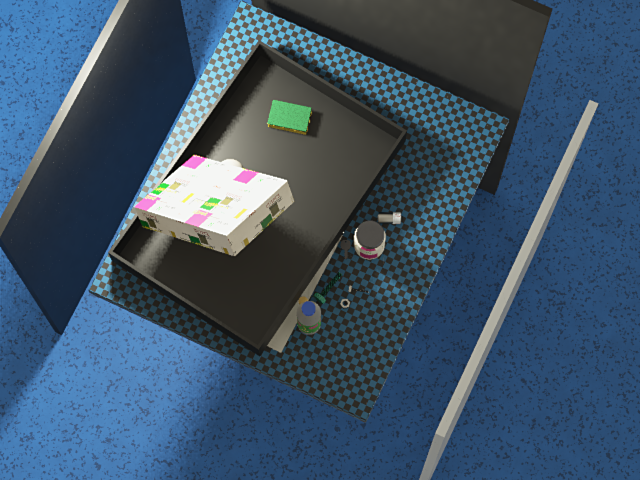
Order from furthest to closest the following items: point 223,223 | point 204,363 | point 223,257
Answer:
point 204,363
point 223,257
point 223,223

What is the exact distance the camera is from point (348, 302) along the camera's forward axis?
4.061m

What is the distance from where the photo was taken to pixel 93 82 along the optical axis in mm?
4079

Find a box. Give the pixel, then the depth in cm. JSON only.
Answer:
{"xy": [214, 204], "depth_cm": 391.9}

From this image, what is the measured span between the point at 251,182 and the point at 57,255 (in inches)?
27.98

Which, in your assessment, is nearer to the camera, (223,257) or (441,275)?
(223,257)

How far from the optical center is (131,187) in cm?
485.7

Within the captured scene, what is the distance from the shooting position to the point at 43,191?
4.079m

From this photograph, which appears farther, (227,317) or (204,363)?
(204,363)

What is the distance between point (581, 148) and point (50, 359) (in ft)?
5.051

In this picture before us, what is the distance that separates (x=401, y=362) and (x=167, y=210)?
1.092 m

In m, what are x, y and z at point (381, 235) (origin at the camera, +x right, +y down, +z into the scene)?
(0.135, -0.010, 4.015)

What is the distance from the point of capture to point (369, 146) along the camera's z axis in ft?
13.673

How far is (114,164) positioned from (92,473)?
81.5 centimetres

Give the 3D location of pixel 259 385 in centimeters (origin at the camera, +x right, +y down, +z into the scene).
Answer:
(-15.9, 38.2, 480.0)

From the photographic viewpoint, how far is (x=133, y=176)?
4.824m

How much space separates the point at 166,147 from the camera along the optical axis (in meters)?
4.171

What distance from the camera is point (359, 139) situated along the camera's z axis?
4172 millimetres

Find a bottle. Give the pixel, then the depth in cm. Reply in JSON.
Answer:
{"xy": [309, 317], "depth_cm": 393.7}
